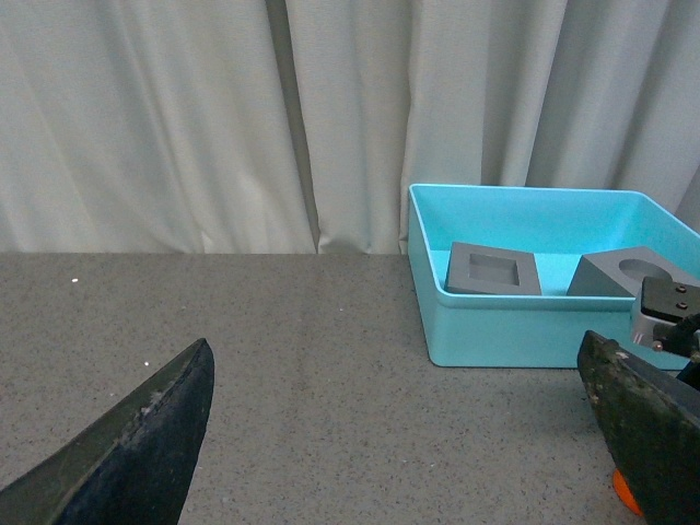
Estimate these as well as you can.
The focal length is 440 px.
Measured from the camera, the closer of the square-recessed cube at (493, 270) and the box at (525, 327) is the box.
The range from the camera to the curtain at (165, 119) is 516 mm.
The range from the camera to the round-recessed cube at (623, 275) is 454 mm.
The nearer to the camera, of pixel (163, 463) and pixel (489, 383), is pixel (163, 463).
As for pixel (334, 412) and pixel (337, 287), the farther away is pixel (337, 287).
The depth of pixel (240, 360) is 456 mm.
